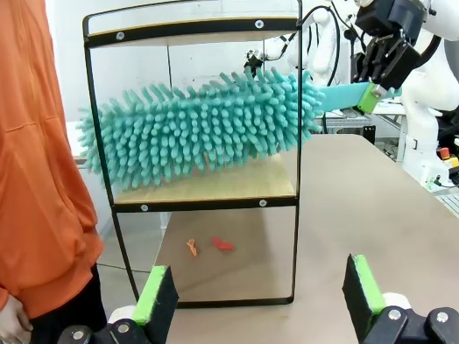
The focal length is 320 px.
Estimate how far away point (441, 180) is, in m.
0.930
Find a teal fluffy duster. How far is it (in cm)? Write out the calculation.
Position in the image: (166, 133)
Endpoints: (104, 143), (297, 111)
Apparent span = sqrt((297 - 104)^2 + (143 - 111)^2) = 196 px
True span: about 20.3 cm
Depth = focal length * true span / apparent span = 320 * 20.3 / 196 = 33.1 cm
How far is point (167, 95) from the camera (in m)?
0.307
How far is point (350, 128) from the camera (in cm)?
205.9
